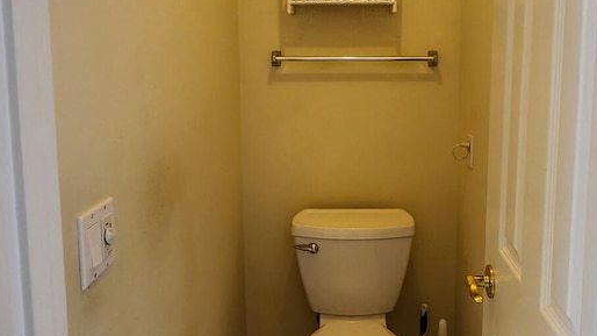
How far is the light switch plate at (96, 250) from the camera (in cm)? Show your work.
Edges: (111, 198), (82, 291)
True span ~ 15.4 cm
Span in pixels = sqrt((111 - 82)**2 + (291 - 198)**2) = 97 px
Focal length ~ 530 px
Distance = focal length * true span / span in pixels = 530 * 15.4 / 97 = 84.1 cm
